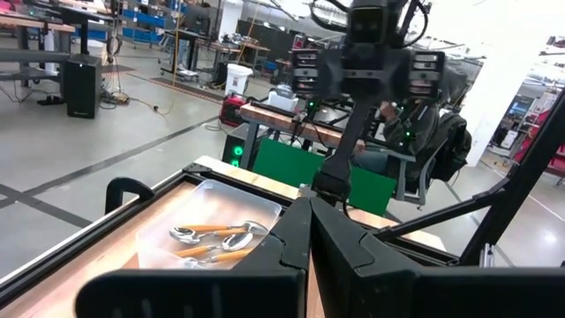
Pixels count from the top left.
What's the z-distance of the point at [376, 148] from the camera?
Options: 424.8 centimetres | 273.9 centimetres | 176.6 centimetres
176.6 centimetres

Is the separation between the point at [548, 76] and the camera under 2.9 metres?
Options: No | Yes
No

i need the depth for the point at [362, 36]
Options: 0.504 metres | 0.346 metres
0.346 metres

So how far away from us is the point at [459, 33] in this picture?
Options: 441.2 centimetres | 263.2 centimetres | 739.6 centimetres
441.2 centimetres

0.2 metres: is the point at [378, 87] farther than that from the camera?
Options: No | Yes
Yes

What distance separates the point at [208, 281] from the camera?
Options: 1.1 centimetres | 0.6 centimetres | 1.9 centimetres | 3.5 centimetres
3.5 centimetres

